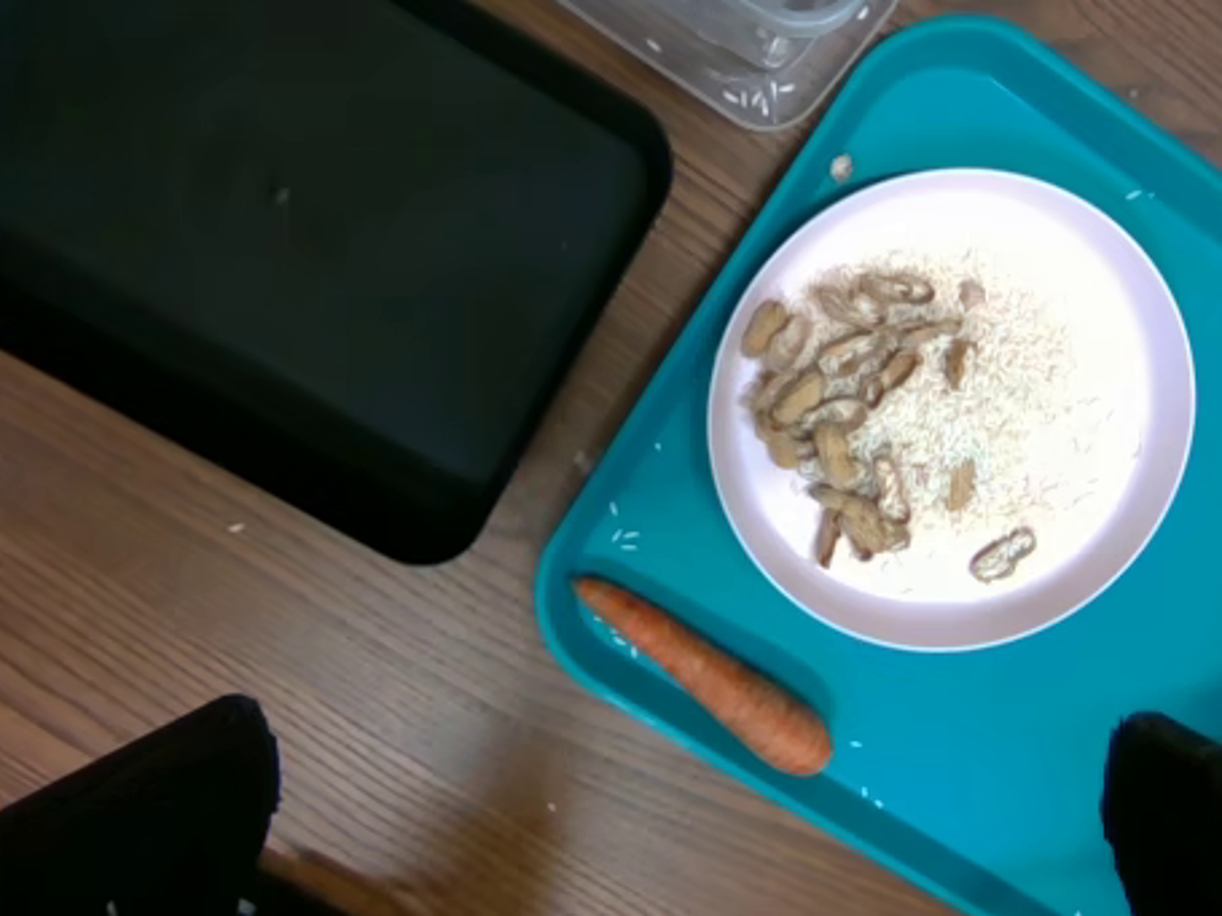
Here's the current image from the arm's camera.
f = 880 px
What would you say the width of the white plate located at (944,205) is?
0.188 m

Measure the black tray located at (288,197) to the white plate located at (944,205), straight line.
0.251 m

